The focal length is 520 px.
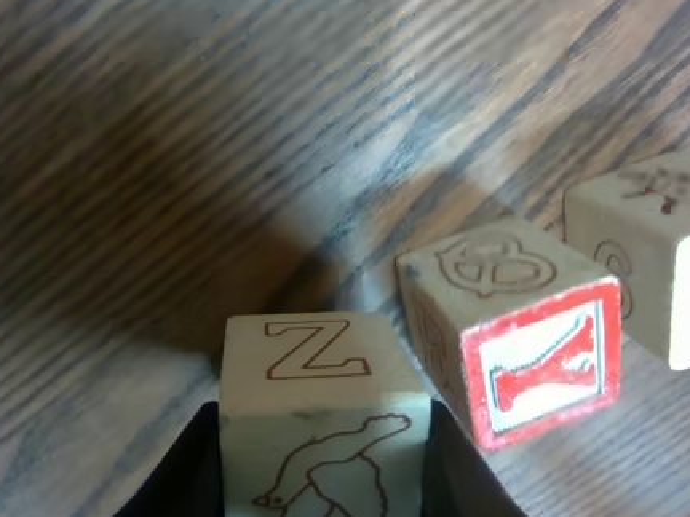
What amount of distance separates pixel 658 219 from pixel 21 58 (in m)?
0.112

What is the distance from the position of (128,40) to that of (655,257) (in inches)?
3.86

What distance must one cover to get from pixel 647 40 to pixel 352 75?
0.062 meters

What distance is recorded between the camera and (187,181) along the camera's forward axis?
0.093 metres

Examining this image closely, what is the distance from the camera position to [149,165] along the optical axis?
0.297 feet

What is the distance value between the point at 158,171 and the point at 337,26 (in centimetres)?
4.1

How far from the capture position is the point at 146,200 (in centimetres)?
9.3

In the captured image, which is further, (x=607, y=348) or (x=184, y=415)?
(x=184, y=415)

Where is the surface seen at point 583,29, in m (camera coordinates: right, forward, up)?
(0.046, 0.102, 0.044)

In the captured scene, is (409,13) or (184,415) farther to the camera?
(184,415)

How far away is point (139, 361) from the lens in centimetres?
10.6

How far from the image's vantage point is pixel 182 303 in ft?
0.338

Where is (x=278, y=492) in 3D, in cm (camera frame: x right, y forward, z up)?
(-1.0, 7.7, -3.5)

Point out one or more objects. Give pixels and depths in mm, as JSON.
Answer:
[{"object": "cream block", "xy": [317, 383], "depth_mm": 78}]

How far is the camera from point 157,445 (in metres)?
0.116

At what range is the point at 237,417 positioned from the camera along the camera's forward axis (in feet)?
0.238

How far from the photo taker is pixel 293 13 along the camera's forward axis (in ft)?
0.284
